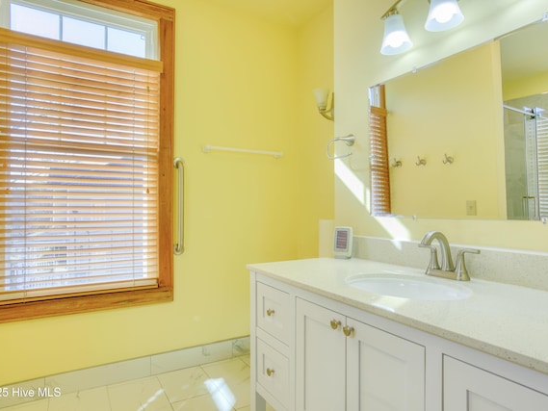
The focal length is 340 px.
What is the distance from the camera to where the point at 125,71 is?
2.07 meters

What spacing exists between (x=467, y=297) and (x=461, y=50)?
975 millimetres

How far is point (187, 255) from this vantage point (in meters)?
2.24

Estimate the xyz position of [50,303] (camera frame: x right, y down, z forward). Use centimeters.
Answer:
(-122, 54, 187)

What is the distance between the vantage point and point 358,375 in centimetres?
100

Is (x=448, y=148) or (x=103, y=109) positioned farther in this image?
(x=103, y=109)

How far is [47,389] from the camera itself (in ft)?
6.12

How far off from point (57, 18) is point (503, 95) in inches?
89.9

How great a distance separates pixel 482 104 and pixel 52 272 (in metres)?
2.24

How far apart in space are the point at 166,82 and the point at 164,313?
4.83 feet

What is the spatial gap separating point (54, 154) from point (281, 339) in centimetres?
158

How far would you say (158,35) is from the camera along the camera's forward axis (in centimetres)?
217

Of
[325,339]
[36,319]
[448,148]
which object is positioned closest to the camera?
[325,339]

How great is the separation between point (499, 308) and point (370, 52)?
4.57ft

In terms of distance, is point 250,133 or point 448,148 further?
point 250,133

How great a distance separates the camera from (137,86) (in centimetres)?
211

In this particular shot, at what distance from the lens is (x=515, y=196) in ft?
3.84

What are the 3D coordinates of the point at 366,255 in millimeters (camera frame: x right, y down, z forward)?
(469, 254, 1702)

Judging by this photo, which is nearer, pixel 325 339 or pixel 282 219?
pixel 325 339

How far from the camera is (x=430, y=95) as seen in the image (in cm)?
148

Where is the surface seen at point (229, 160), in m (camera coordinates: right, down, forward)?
(-0.31, -0.32, 2.39)

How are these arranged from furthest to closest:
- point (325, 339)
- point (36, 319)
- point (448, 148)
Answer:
1. point (36, 319)
2. point (448, 148)
3. point (325, 339)

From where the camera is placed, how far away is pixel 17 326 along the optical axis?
1816mm
